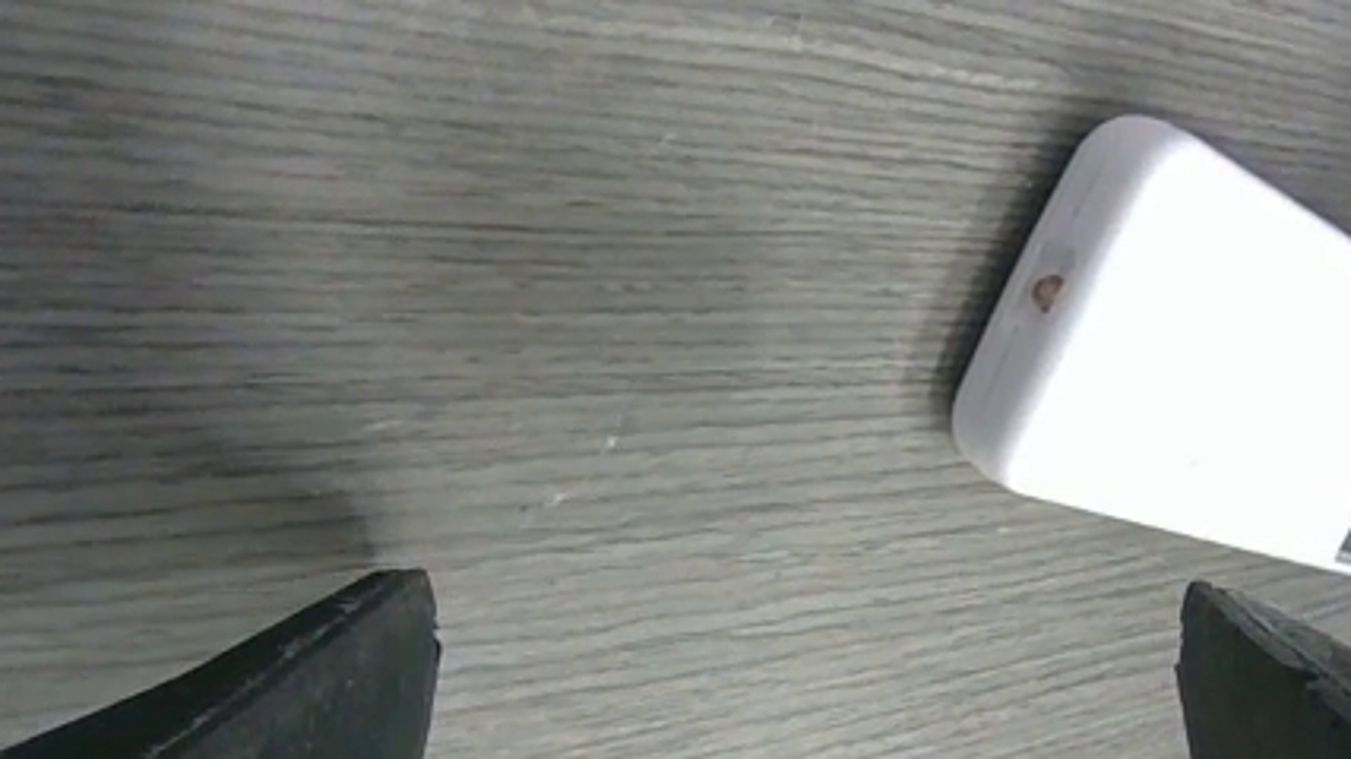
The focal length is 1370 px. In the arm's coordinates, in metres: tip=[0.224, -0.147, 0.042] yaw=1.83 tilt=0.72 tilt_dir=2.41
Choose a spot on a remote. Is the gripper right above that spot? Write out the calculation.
Remote: pixel (1210, 346)
Going straight down, the gripper lands at: (650, 478)
Offset right in the picture ≈ 0.083 m
Offset up in the picture ≈ 0.003 m
Picture right, in the arm's axes = (cos(yaw), sin(yaw)) = (cos(1.83), sin(1.83)) = (-0.256, 0.967)
Picture up, in the arm's axes = (-sin(yaw), cos(yaw)) = (-0.967, -0.256)
Move = offset right × picture right + offset up × picture up = 0.083 × (-0.256, 0.967) + 0.003 × (-0.967, -0.256) = (-0.024, 0.079) m
New position = tip + move = (0.224, -0.147) + (-0.024, 0.079) = (0.200, -0.068) m
Distance to move = √((-0.024)² + 0.079²) = 0.083 m
Lined up (within 0.02 m)? 0.083 ≥ 0.02, so no
